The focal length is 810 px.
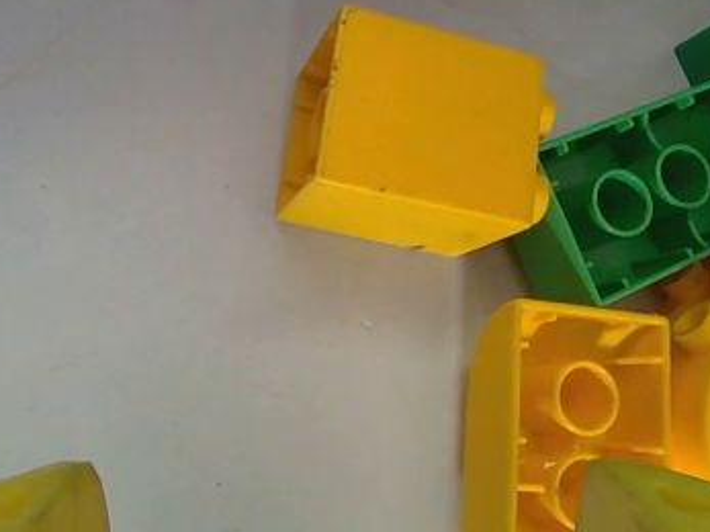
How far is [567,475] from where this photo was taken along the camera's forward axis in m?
0.145

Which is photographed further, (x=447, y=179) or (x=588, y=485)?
(x=447, y=179)

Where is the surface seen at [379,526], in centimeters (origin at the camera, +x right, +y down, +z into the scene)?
(0.4, 4.8, 15.2)

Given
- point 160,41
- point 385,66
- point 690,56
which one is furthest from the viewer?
point 690,56

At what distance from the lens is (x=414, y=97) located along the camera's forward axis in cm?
13.2

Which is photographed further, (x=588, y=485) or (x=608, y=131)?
(x=608, y=131)

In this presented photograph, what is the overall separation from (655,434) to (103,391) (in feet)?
0.321

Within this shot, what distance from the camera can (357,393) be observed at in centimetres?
15.4

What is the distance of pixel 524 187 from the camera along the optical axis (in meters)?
0.136

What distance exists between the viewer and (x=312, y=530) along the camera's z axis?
0.486ft

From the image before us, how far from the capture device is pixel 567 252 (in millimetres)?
148

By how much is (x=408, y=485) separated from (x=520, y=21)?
0.337ft

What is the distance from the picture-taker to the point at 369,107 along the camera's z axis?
0.426ft

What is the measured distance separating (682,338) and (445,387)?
0.045 metres

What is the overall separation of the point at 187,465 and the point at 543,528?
62 millimetres

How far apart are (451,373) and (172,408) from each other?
0.054 m

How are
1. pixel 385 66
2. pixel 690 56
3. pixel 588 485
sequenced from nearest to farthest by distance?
pixel 588 485, pixel 385 66, pixel 690 56

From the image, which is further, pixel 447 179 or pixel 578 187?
pixel 578 187

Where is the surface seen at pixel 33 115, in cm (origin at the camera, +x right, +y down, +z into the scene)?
(-5.9, -2.8, 14.4)

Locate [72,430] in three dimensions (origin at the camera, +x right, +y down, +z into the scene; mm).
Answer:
(-48, 28, 138)

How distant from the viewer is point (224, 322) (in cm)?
14.9

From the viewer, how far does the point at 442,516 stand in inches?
6.13

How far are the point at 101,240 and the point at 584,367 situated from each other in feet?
0.294
